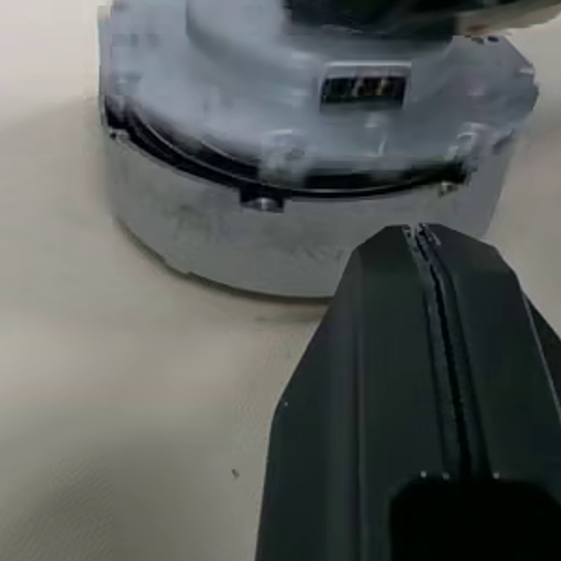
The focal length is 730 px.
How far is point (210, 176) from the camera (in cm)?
12.6
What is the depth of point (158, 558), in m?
0.104
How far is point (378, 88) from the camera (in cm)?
12.8
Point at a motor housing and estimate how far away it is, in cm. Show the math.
Position in the image: (298, 245)
Edges: (99, 68), (494, 210)
Apparent size = sqrt((494 - 99)^2 + (210 - 68)^2) = 420 px
Real size ≈ 8.1 cm
Distance = focal length * real size / apparent size = 730 * 8.1 / 420 = 14.1 cm
